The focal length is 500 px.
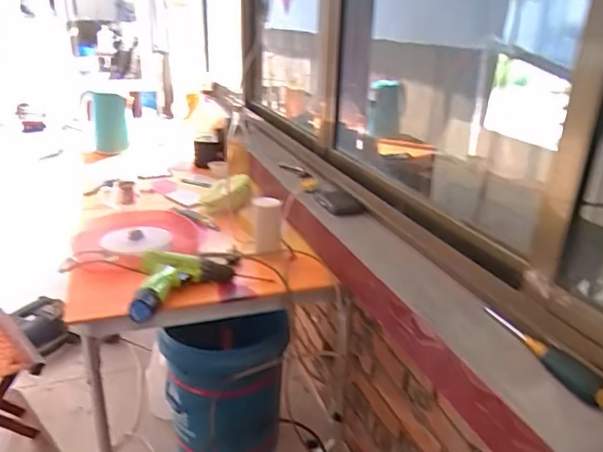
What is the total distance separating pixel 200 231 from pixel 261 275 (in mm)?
285

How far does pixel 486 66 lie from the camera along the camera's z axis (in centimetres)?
232.4

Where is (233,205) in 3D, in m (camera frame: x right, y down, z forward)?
(-0.178, -0.055, 1.311)

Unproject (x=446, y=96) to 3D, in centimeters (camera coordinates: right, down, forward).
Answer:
(77.1, -69.0, 271.4)

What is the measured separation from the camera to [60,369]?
1.528 metres

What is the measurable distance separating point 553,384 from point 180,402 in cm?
82.4

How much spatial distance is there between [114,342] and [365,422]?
904 mm

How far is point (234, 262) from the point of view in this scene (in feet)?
3.399

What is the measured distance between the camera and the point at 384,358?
3.373ft

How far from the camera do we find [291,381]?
149.5 cm

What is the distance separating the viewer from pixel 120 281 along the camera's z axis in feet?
3.211

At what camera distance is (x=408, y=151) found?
1.842 meters

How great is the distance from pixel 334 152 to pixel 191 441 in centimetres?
78.2

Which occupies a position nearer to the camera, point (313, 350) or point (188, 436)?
point (188, 436)

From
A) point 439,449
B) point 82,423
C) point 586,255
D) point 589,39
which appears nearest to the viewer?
point 589,39

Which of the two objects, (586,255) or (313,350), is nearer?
(586,255)

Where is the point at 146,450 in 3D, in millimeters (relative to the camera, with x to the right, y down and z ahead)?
(-396, 574, 1278)

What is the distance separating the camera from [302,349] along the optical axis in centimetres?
148.2

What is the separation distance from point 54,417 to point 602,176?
55.19 inches

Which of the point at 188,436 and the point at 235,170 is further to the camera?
the point at 235,170

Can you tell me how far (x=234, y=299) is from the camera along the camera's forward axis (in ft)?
3.114

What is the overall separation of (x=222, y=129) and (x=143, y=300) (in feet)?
3.302

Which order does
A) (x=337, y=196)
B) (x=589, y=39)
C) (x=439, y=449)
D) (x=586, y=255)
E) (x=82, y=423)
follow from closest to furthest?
1. (x=589, y=39)
2. (x=586, y=255)
3. (x=439, y=449)
4. (x=337, y=196)
5. (x=82, y=423)
